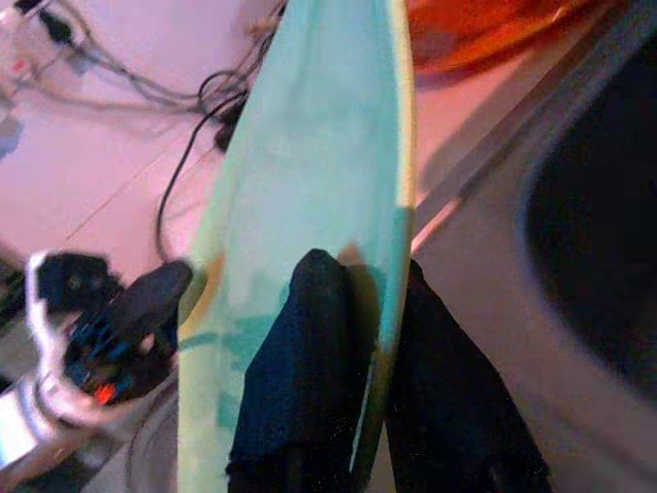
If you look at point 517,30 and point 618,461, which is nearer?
point 618,461

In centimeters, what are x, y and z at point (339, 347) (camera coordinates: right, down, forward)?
(0.2, 1.8, 6.5)

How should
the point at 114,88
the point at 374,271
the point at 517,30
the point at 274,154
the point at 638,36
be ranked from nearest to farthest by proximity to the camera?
the point at 374,271 < the point at 274,154 < the point at 638,36 < the point at 517,30 < the point at 114,88

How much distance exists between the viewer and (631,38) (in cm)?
21.6

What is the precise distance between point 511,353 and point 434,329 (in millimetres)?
77

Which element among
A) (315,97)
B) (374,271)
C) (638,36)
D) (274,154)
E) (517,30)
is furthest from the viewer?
(517,30)

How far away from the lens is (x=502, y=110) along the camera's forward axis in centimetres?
24.1

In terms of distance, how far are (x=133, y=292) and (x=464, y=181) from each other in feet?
0.627

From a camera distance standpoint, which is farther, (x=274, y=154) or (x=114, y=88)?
(x=114, y=88)

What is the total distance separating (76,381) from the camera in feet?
0.751

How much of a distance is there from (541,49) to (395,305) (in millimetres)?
265

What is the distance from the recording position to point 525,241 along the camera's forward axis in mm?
172

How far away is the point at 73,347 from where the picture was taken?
22.6cm

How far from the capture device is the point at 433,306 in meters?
0.070

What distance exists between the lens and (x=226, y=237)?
208 millimetres

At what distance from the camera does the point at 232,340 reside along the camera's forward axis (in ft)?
0.617

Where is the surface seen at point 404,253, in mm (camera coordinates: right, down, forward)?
(14, 3, 73)

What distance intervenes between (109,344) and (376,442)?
0.203 metres

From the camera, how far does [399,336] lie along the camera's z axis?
68 mm

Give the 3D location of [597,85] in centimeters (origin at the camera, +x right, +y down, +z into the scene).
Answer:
(14.0, -7.9, 21.0)

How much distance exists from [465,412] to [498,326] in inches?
3.50

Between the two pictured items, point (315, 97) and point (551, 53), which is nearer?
point (315, 97)

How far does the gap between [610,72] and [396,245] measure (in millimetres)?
212
